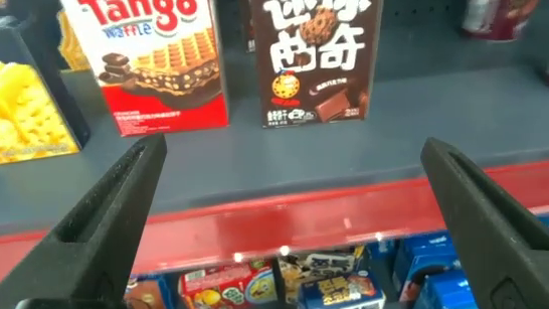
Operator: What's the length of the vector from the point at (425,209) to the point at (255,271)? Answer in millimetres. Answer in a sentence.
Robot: That's roughly 370mm.
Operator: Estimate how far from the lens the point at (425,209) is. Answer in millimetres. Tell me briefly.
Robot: Approximately 237mm.
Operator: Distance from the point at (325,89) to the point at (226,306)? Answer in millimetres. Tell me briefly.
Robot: Roughly 457mm in a straight line.
